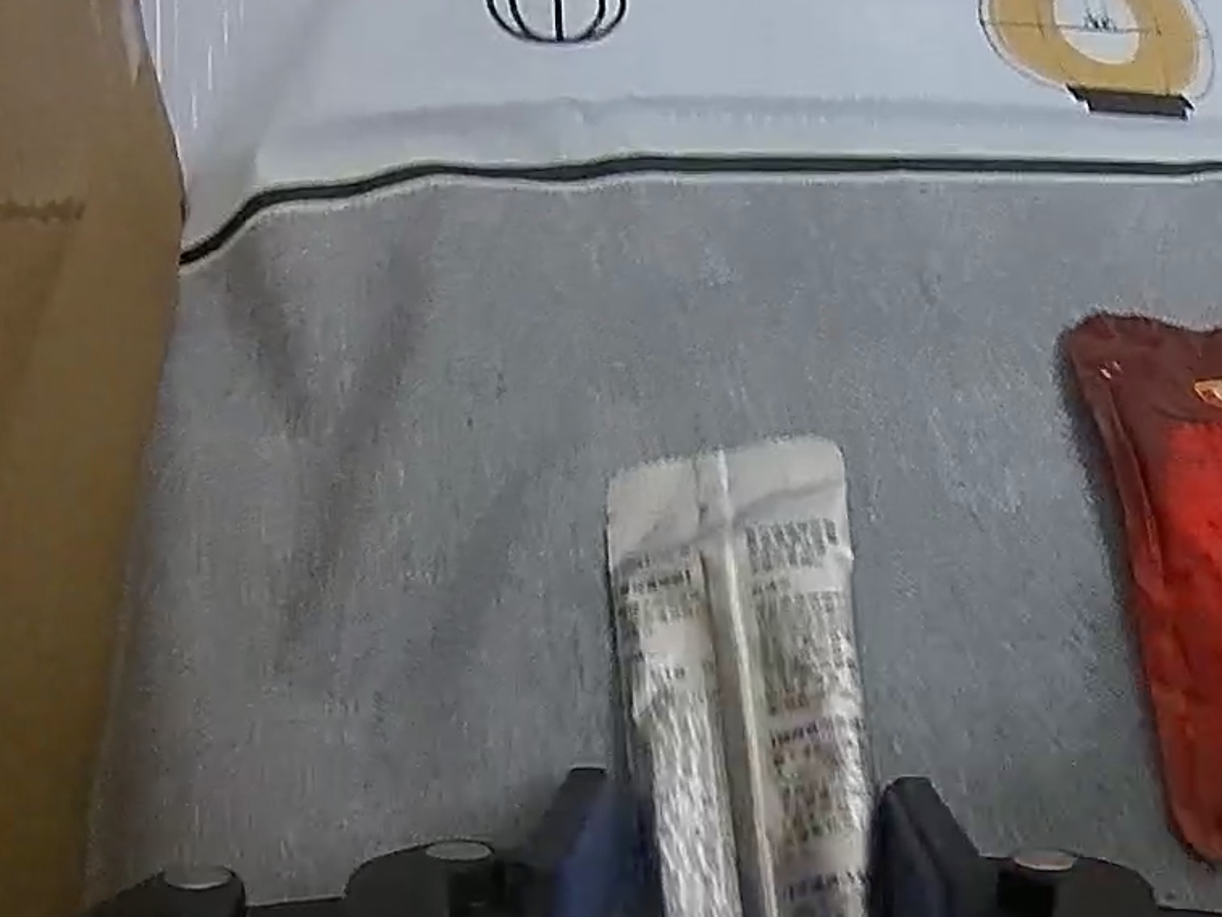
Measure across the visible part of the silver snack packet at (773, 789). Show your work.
Real span: about 2.8 cm
Endpoints: (645, 799), (870, 782)
Span in pixels = sqrt((870 - 645)^2 + (799 - 782)^2) = 226 px
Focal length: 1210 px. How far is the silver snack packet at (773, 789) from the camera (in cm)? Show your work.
Distance = focal length * real span / span in pixels = 1210 * 2.8 / 226 = 15.0 cm
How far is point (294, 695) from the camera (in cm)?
16.7
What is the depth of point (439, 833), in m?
0.156
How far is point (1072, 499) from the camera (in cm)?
20.4
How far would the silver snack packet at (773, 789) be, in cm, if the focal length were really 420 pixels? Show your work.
Distance = focal length * real span / span in pixels = 420 * 2.8 / 226 = 5.2 cm
